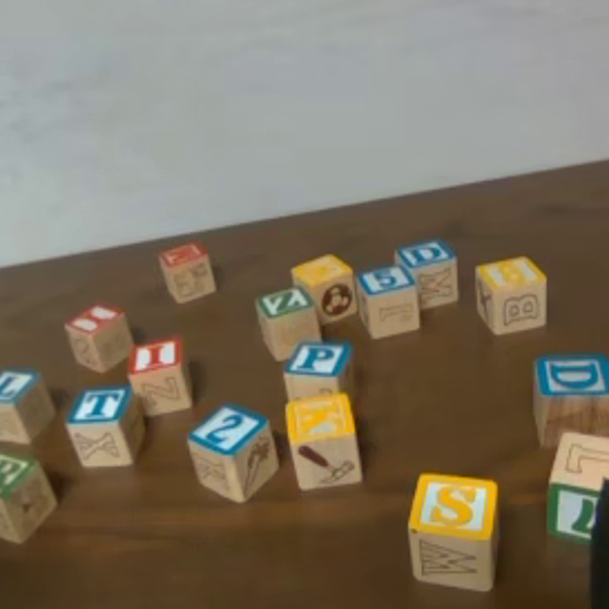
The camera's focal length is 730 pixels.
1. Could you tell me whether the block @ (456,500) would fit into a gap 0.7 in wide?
No.
